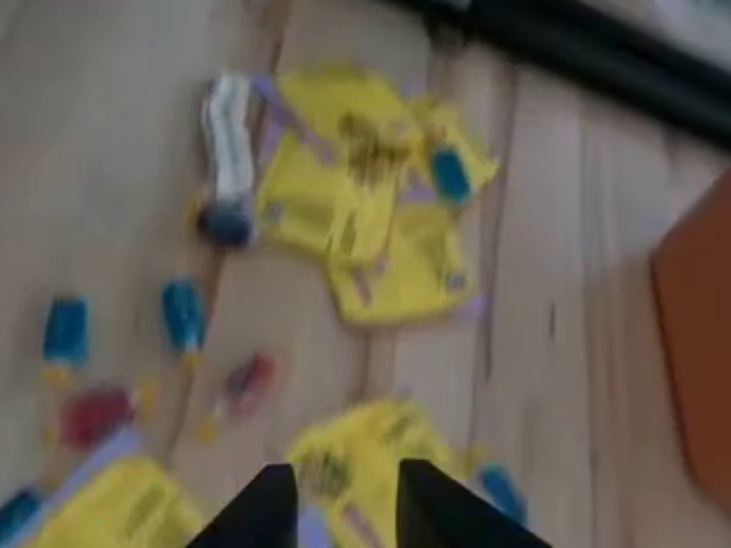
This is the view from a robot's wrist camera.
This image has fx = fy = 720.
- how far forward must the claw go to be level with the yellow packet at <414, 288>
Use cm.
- 25.8 cm
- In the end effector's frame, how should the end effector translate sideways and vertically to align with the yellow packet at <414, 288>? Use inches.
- Right 2.6 in / down 1.3 in
